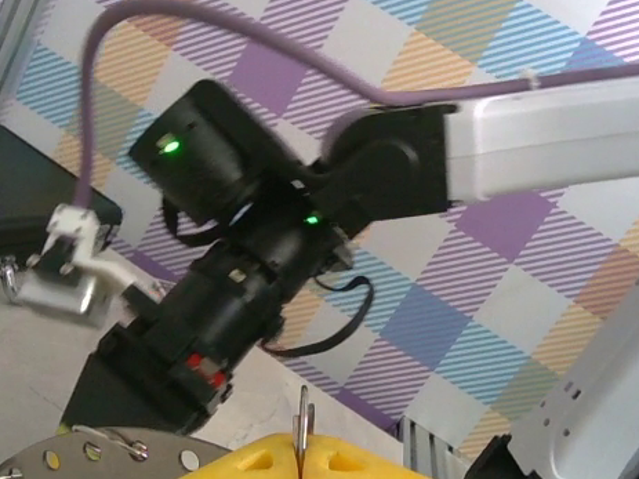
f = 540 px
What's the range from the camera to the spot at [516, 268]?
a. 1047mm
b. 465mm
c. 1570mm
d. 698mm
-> d
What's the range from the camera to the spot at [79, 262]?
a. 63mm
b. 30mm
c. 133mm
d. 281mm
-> d
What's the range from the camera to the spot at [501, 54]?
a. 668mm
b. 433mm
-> a
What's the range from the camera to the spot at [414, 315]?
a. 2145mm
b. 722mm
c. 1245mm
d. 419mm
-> b
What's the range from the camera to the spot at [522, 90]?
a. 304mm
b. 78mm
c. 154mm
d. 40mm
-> a
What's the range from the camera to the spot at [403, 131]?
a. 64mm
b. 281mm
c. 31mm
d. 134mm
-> b
